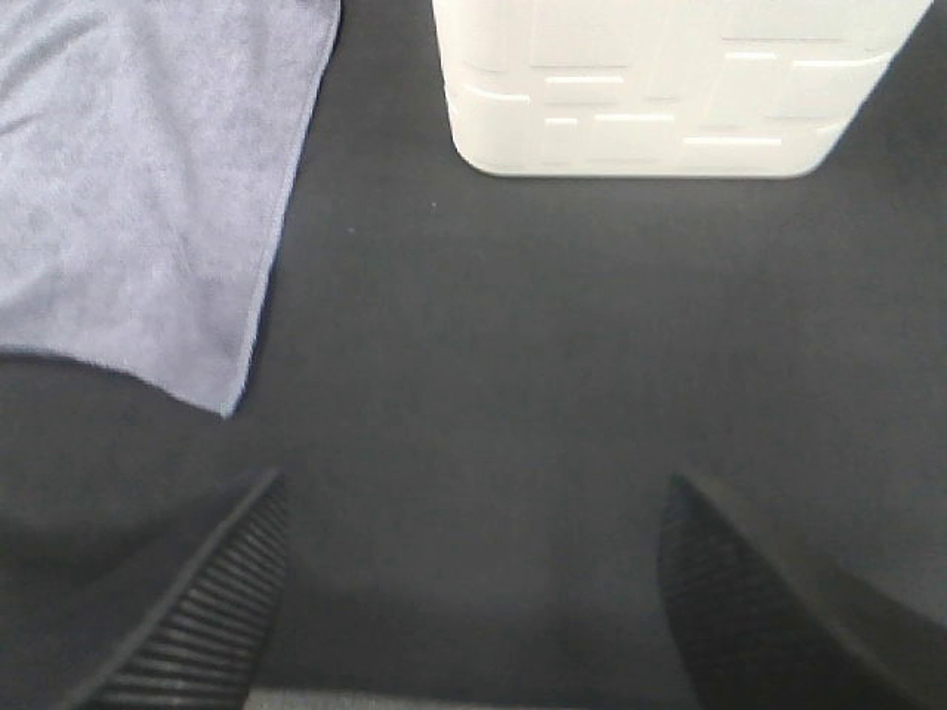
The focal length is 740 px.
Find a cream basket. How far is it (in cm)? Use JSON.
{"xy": [666, 88], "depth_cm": 35.7}
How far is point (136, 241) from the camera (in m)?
0.404
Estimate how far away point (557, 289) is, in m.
0.388
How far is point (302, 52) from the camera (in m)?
0.479
